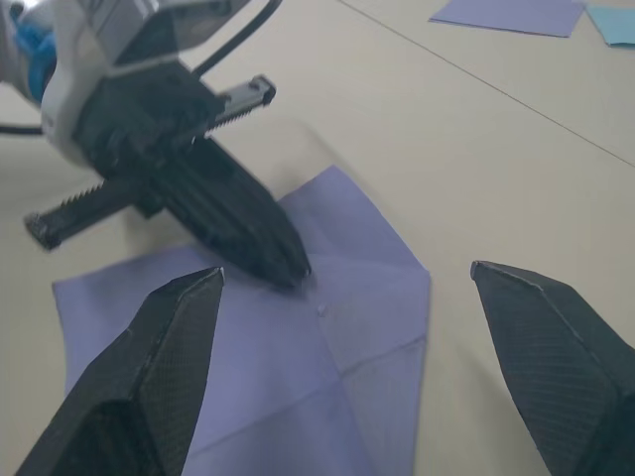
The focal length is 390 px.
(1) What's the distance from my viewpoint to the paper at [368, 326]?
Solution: It's 14.6 centimetres away.
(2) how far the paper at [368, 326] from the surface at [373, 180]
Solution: It's about 8.3 centimetres.
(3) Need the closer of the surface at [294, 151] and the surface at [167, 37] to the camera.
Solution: Should be the surface at [167, 37].
